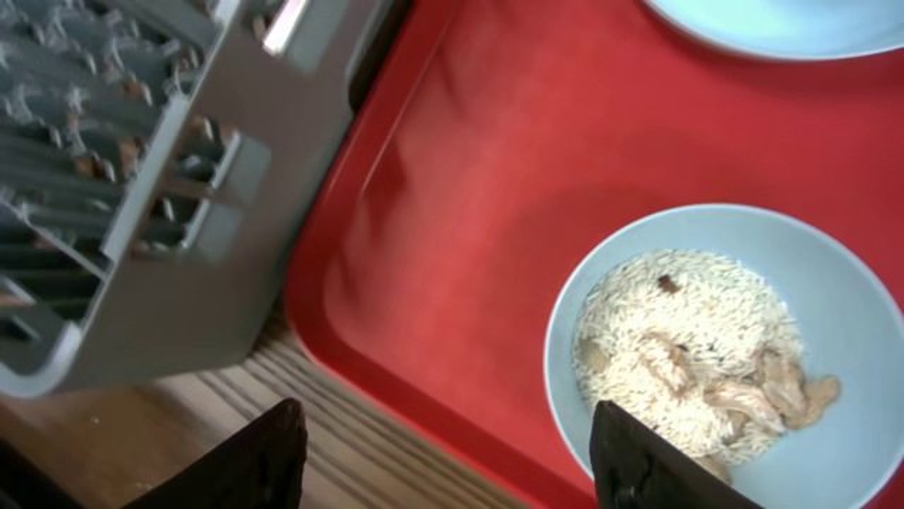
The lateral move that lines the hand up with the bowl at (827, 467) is 0.148 m to the right.
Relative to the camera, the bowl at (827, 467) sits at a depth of 0.177 m.
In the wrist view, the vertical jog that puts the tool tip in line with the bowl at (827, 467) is 0.079 m down.
